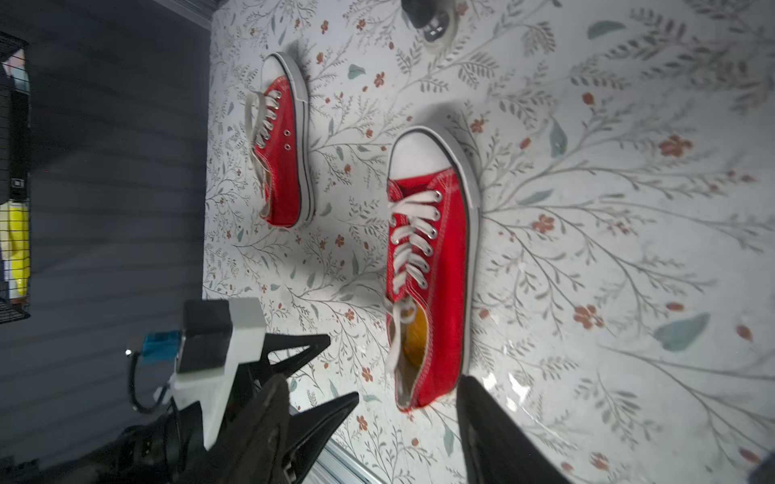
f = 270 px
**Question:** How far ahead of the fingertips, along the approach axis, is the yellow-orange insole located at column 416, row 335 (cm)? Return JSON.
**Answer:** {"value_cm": 11.8}

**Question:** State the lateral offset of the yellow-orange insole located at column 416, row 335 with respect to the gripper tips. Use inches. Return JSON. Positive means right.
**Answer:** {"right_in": 1.4}

